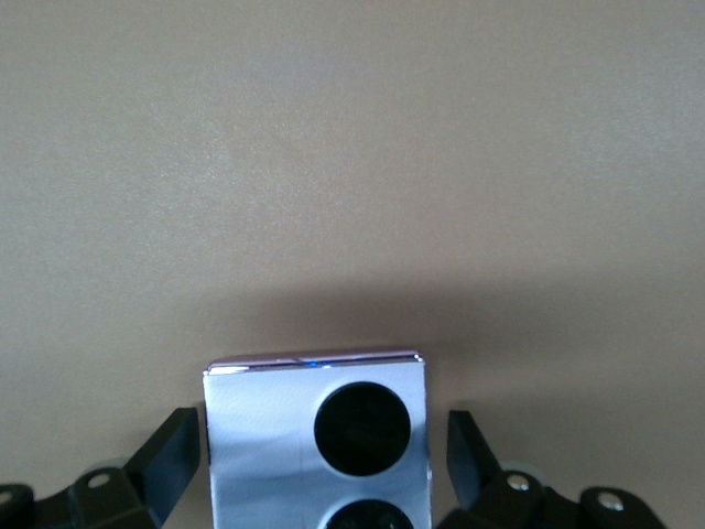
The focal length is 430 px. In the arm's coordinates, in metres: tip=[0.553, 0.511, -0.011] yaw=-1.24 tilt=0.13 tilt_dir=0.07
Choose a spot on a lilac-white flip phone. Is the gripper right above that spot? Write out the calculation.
Lilac-white flip phone: pixel (316, 442)
Where the gripper would land: (327, 421)
Gap right in the picture ≈ -0.003 m
Gap up in the picture ≈ 0.000 m
Picture right, in the arm's axes = (cos(yaw), sin(yaw)) = (cos(-1.24), sin(-1.24)) = (0.325, -0.946)
Picture up, in the arm's axes = (-sin(yaw), cos(yaw)) = (0.946, 0.325)
Move = gap right × picture right + gap up × picture up = -0.003 × (0.325, -0.946) + 0.000 × (0.946, 0.325) = (-0.001, 0.003) m
New position = tip + move = (0.553, 0.511) + (-0.001, 0.003) = (0.552, 0.514) m
Length of the move = √((-0.001)² + 0.003²) = 0.003 m
Lined up (within 0.02 m)? 0.003 < 0.02, so yes
